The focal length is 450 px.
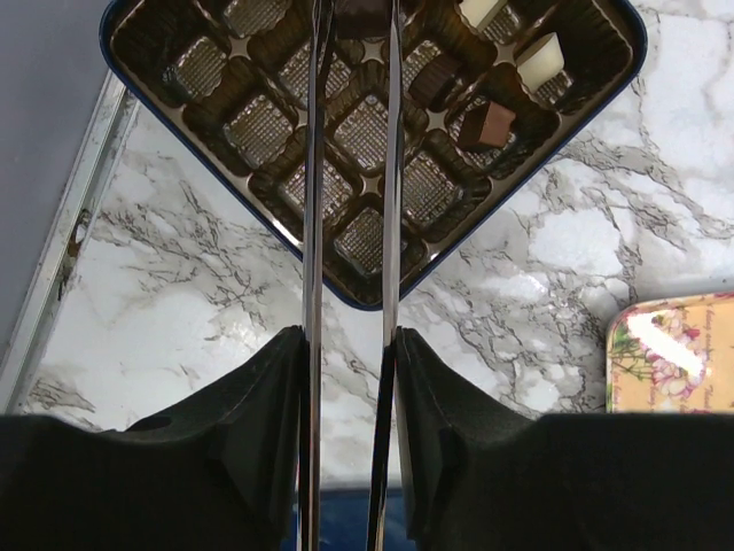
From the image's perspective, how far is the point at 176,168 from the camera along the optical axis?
10.20 inches

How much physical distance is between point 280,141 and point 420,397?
196 mm

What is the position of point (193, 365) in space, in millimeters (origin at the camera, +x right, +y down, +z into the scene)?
(-110, 53, 278)

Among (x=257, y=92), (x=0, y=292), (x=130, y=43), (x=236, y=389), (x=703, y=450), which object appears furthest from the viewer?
(x=0, y=292)

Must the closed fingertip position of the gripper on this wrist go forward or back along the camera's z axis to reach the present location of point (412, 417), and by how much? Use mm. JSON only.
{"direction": "back", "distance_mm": 42}

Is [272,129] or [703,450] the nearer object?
[703,450]

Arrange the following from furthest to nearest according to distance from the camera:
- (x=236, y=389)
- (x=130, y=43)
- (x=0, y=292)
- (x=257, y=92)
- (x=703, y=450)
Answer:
(x=0, y=292) > (x=257, y=92) > (x=130, y=43) > (x=236, y=389) > (x=703, y=450)

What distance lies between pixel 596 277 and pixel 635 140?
82 mm

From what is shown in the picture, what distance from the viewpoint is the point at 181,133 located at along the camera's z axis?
204mm

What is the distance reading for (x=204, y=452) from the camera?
63 millimetres

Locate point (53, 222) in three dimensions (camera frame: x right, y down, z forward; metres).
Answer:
(-0.197, -0.036, 0.275)

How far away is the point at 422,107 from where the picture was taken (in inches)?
8.29

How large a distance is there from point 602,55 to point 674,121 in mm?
78

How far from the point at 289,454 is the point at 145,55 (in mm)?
197

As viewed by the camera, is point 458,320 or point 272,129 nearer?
point 272,129

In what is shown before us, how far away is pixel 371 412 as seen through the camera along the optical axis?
28.5 centimetres

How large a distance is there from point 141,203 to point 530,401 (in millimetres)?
266

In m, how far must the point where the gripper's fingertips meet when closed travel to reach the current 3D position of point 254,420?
0.06

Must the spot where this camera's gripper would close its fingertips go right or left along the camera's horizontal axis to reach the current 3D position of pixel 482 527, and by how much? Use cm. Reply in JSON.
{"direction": "right", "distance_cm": 2.1}

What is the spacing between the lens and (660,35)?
0.823ft

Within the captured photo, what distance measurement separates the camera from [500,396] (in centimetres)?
28.4

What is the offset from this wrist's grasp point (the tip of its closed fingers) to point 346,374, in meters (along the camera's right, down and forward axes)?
(-0.008, 0.040, 0.131)

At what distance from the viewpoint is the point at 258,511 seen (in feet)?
0.30

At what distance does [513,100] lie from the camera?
21.9cm

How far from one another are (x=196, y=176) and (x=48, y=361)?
150 millimetres

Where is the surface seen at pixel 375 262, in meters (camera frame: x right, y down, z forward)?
(0.003, -0.011, 0.263)
